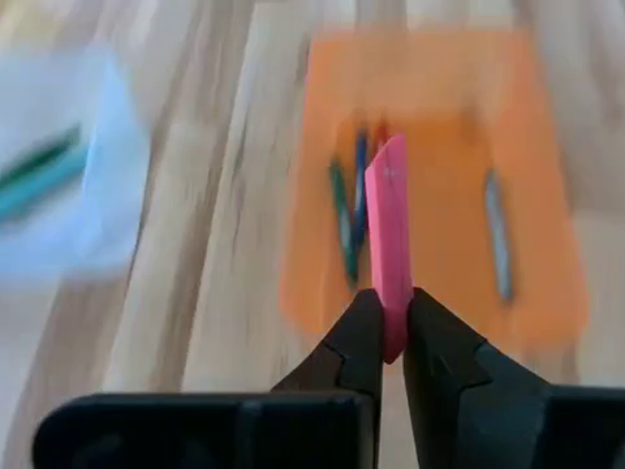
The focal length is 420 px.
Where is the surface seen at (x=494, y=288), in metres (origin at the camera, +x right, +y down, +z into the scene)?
(0.103, 0.031, 0.230)

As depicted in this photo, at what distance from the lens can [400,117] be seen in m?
0.291

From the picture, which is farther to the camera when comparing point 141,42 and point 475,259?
point 141,42

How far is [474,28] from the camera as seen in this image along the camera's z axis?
32.0cm

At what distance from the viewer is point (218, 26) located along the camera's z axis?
356 mm

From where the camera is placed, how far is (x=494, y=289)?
0.230 meters

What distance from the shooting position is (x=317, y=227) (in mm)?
264

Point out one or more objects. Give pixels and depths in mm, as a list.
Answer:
- pink stick (388, 241): 95 mm

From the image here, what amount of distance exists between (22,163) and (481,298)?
0.319 m

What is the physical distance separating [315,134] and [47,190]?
0.607ft

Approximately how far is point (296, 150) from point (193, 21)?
0.166m

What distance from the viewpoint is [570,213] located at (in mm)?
242

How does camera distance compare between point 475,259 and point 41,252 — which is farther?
point 41,252

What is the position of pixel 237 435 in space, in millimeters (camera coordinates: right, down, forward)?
(-6, 16, 35)

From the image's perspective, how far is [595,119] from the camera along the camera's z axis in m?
0.270

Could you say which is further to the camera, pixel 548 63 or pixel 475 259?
pixel 548 63

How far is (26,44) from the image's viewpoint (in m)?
0.374

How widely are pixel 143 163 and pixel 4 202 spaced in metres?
0.092
